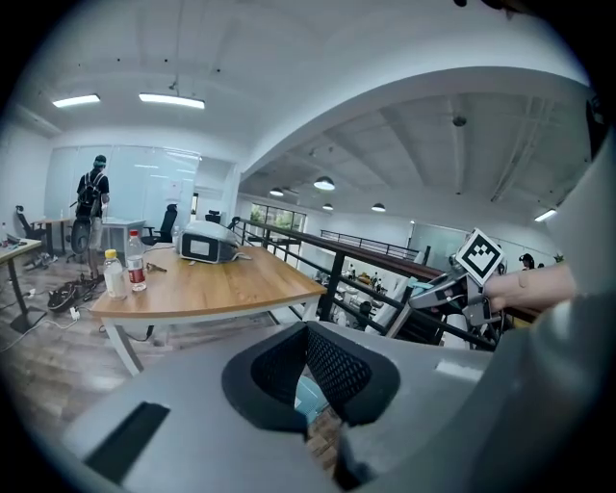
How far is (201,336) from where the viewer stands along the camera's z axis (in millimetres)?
1011

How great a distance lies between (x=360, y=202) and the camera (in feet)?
21.28

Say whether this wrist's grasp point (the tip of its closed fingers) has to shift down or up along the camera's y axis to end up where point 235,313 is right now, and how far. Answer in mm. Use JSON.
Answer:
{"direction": "down", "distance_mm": 200}

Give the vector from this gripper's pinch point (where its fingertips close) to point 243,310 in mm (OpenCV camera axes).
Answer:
(-257, 192, 411)

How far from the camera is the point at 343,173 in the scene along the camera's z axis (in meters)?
5.30

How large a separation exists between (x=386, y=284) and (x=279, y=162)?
6.39 metres

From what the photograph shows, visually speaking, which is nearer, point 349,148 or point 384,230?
point 349,148

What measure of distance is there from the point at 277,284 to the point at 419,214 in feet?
20.49

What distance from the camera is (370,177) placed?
201.85 inches

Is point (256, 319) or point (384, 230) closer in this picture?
point (256, 319)

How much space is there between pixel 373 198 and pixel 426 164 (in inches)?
112.49

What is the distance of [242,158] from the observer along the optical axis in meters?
3.15

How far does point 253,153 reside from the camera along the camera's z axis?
2.82 metres

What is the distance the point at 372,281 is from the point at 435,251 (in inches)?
116.63

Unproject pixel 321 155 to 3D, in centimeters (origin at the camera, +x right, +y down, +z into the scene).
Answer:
(46.8, -301.4, 425.9)

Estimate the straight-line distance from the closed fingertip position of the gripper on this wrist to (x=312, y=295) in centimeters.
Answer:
64.4

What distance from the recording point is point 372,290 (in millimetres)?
811

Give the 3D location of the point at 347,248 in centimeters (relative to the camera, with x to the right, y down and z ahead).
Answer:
(26.5, 0.6, 93.6)

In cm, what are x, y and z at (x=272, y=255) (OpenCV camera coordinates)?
(-30.3, 6.6, 125.1)

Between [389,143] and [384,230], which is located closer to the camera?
[389,143]

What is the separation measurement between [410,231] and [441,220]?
131.6cm

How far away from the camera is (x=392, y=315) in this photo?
3.38 metres

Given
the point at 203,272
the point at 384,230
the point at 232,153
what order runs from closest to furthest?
the point at 203,272
the point at 232,153
the point at 384,230

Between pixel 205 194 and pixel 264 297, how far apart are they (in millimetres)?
6019

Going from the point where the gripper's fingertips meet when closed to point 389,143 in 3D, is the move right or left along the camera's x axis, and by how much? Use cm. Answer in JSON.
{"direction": "right", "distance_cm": 211.6}

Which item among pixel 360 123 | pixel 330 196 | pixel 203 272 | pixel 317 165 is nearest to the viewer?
pixel 203 272

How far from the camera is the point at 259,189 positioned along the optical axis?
6014 millimetres
